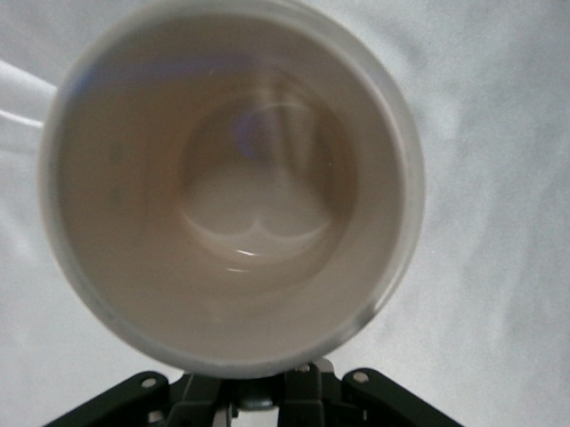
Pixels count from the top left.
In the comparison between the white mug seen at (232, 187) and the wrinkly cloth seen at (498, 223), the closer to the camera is the white mug.
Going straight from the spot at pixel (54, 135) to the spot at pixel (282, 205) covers 10 cm.
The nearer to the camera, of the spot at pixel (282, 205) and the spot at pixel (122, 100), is the spot at pixel (122, 100).
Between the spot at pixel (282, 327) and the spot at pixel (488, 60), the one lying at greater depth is the spot at pixel (488, 60).
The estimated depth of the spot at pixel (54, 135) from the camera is 8 cm.
